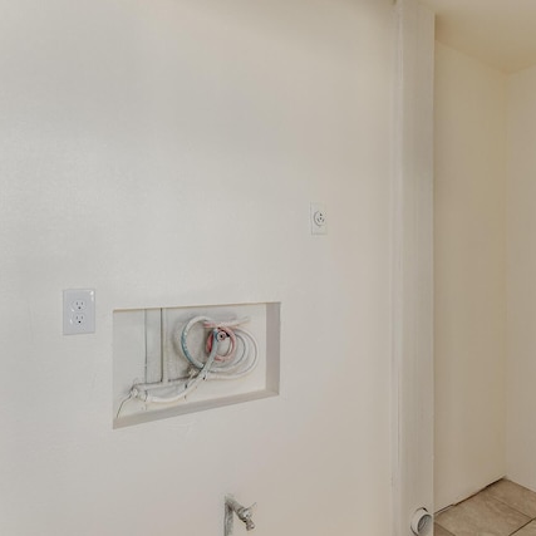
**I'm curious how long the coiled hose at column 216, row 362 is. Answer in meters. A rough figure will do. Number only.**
0.4

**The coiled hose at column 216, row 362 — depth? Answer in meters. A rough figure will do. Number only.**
1.4

